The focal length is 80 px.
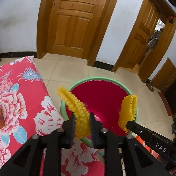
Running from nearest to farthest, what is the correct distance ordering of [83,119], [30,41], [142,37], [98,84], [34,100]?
[83,119] → [34,100] → [98,84] → [30,41] → [142,37]

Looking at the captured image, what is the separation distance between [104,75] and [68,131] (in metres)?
1.308

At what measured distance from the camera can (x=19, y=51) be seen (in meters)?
1.009

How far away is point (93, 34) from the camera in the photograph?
1165 mm

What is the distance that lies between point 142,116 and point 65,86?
1141mm

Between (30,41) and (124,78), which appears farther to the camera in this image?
(124,78)

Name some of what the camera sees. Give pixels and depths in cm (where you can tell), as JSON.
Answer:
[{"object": "yellow foam fruit net", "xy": [77, 110]}, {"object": "red floral cloth", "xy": [17, 97], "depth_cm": 14.8}]

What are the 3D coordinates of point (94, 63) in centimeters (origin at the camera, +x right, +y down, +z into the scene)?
(11.4, -40.7, 135.2)

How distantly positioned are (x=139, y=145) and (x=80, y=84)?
0.260 metres

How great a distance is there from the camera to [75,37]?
3.938 ft

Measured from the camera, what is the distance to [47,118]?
14.5 centimetres

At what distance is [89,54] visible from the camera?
1.394 m

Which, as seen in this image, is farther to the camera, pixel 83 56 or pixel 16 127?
pixel 83 56

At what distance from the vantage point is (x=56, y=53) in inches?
54.24

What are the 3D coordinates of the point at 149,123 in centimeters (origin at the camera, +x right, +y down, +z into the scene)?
(94.9, 51.4, 92.9)

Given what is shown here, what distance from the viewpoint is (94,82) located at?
0.320m

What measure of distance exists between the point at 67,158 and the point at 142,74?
7.190 ft

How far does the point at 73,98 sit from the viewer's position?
0.379 ft
